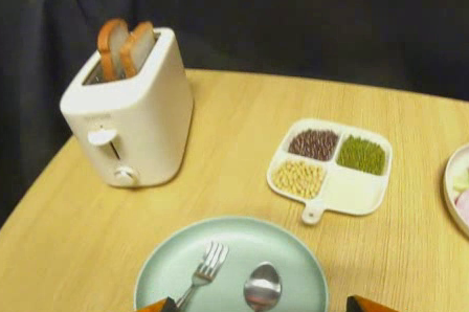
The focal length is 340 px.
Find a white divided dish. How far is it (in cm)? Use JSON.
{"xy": [350, 188], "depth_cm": 43.5}
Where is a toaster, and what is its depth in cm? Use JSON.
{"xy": [126, 115], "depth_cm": 35.3}
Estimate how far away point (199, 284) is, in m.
0.352
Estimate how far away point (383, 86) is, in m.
0.692
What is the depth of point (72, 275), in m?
0.364
